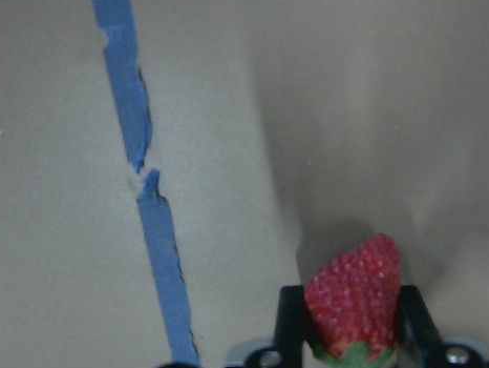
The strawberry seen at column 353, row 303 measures 1.1in across.
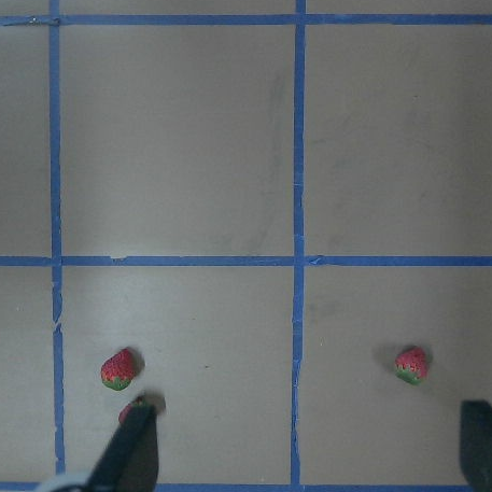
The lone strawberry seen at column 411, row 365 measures 1.2in across.
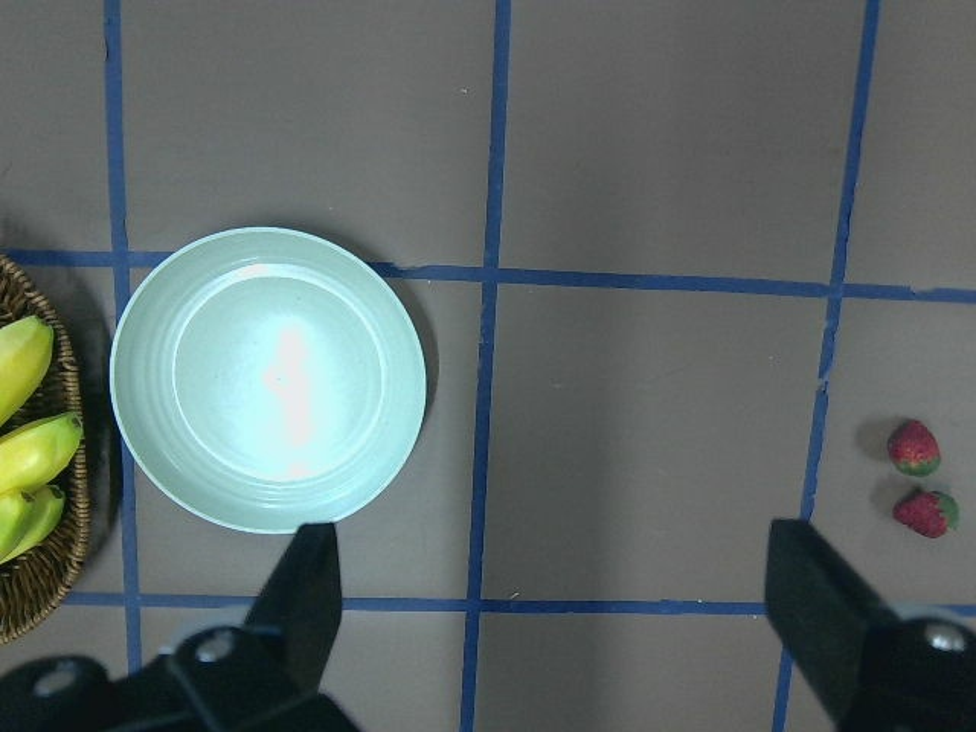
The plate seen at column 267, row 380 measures 7.6in across.
